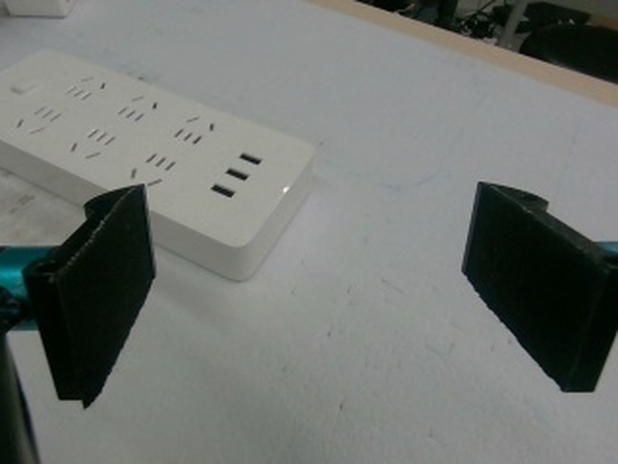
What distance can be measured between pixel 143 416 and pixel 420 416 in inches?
4.48

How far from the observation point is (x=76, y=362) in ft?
0.234

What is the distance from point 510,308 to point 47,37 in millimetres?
414

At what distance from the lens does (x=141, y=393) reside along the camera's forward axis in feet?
0.558

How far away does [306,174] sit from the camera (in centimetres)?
23.6

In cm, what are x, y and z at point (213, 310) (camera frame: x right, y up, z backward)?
(-4.6, -3.8, -19.8)

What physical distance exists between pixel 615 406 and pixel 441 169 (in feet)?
0.509

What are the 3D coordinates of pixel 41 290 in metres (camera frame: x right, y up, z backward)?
(-0.045, -0.010, -0.067)

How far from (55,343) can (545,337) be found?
3.72 inches

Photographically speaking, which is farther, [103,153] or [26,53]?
[26,53]

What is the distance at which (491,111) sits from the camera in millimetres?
331

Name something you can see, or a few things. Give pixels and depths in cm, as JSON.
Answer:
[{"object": "power strip", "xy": [128, 149], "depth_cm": 22.1}]

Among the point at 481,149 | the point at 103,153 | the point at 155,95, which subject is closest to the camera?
the point at 103,153

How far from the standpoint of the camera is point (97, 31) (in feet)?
1.180

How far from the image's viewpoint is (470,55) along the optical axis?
0.384 meters

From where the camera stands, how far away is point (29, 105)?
238 mm

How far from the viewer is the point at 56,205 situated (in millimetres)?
228

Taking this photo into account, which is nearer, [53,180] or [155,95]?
[53,180]
